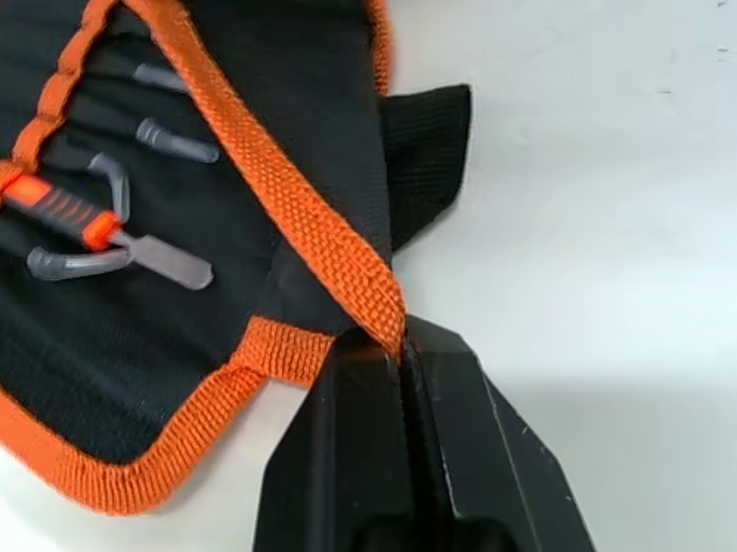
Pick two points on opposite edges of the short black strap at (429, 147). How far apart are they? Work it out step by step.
Physical size ≈ 2.8 cm
Edges: (425, 91), (435, 220)
Size in pixels = √((435 − 425)² + (220 − 91)²) = 129 px
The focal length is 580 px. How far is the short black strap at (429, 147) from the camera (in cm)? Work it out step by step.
Depth = focal length × physical size / size in pixels = 580 × 2.8 / 129 = 12.6 cm
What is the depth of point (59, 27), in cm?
17.3
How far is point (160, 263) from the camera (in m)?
0.136
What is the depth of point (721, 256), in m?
0.100
